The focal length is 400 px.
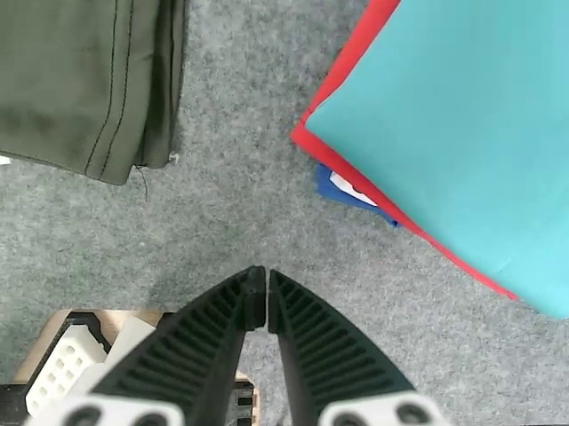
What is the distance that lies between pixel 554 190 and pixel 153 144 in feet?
0.621

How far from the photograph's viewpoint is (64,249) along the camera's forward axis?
22.9 centimetres

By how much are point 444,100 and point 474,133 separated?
18 millimetres

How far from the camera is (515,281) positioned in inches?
6.81

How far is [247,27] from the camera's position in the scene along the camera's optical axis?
0.681 ft

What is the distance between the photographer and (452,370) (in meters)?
0.285

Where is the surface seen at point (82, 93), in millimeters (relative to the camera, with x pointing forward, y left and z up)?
(206, 108, 61)

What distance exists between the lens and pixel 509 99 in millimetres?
158

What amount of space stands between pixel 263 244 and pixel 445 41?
0.143 m

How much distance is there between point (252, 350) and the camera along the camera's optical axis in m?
0.260

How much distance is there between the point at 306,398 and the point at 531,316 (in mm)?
259

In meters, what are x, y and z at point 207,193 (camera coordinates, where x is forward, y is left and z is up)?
(0.229, 0.049, 0.012)

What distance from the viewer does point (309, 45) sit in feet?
0.700

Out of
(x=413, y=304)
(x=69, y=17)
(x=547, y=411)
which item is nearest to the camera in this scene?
(x=69, y=17)

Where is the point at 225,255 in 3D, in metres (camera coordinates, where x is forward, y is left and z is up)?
(0.240, 0.041, -0.025)

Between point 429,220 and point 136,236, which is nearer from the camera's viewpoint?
point 429,220

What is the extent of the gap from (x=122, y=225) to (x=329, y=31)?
6.16 inches

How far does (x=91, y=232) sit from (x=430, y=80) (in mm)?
193

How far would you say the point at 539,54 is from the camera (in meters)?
0.154

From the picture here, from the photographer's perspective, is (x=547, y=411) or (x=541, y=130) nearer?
(x=541, y=130)

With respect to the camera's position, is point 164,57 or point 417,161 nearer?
point 417,161

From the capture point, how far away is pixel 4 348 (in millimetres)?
240

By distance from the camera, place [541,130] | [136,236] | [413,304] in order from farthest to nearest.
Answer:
1. [413,304]
2. [136,236]
3. [541,130]
